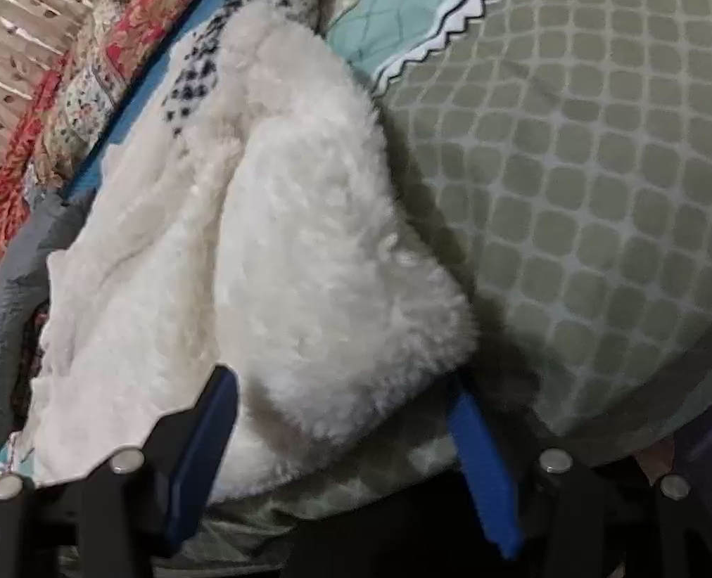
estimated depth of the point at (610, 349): 10 centimetres
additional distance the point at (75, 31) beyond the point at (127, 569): 101 centimetres
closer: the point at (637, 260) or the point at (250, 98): the point at (637, 260)
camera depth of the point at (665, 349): 9 centimetres
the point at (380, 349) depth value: 11 centimetres
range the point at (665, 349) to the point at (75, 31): 166 centimetres
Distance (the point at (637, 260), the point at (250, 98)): 16 centimetres
